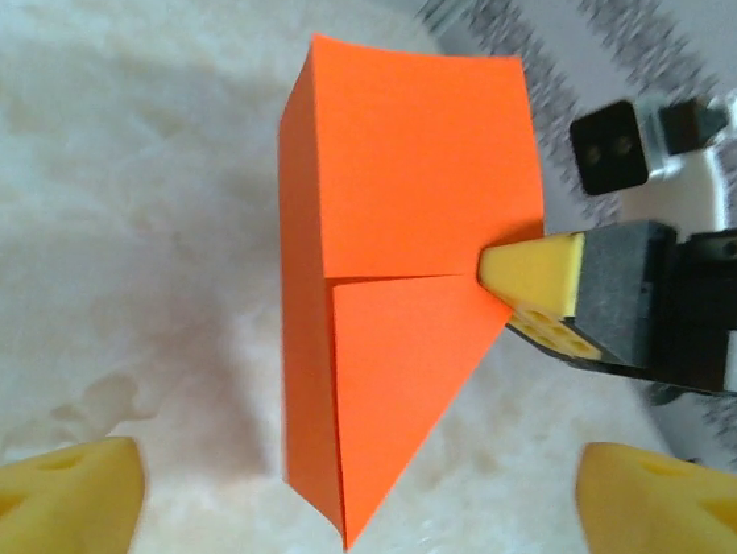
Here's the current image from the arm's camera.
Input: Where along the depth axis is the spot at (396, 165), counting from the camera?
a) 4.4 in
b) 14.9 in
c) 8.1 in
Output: c) 8.1 in
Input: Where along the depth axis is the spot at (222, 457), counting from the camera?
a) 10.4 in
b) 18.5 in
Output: a) 10.4 in
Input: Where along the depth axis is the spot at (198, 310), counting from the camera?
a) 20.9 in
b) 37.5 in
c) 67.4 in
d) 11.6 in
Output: d) 11.6 in
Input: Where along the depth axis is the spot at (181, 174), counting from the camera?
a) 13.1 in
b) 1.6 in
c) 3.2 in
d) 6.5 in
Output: a) 13.1 in
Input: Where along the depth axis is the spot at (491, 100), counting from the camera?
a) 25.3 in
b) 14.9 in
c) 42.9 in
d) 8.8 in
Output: d) 8.8 in
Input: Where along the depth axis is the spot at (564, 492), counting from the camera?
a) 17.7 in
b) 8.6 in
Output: a) 17.7 in
